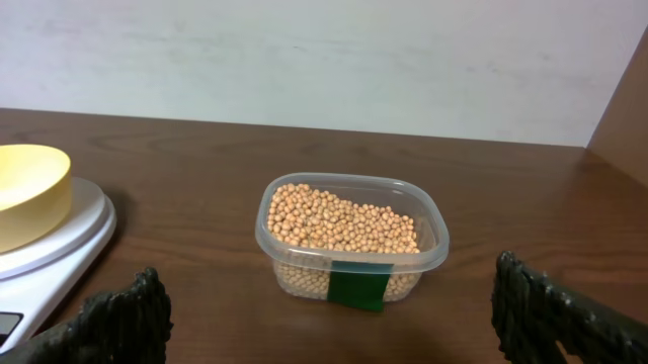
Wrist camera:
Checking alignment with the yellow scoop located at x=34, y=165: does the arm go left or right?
Left
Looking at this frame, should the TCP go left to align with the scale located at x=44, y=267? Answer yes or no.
Yes
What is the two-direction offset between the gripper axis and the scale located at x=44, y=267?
Left: 229 millimeters, down: 105 millimeters
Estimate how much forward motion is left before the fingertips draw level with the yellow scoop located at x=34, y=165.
214 millimeters
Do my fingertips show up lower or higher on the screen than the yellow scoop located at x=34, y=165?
Lower
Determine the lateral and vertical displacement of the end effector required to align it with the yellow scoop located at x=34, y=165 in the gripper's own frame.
Left: 274 millimeters, down: 44 millimeters
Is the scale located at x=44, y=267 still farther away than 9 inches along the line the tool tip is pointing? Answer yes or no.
No
